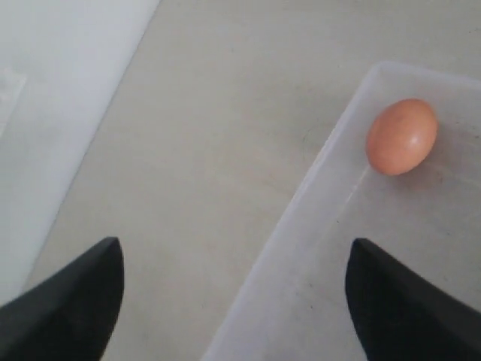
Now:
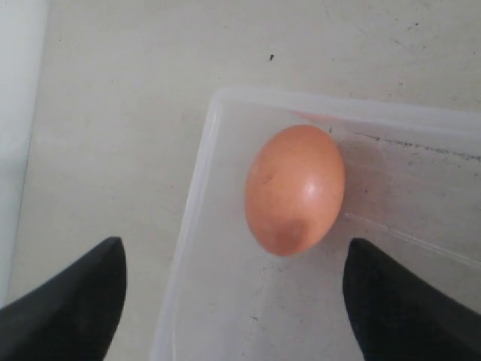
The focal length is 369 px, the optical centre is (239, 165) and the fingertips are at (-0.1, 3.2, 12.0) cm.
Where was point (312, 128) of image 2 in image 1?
[423, 102]
